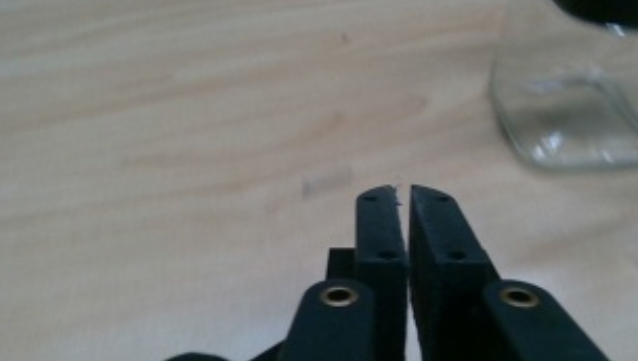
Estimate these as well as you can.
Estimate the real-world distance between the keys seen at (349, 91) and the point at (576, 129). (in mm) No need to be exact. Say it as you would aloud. keys not found
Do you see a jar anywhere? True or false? true
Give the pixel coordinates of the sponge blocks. not visible
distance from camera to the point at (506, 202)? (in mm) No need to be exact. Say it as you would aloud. one hundred seventy-eight millimetres
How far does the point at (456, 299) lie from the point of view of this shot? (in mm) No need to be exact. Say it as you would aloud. seventy-four millimetres
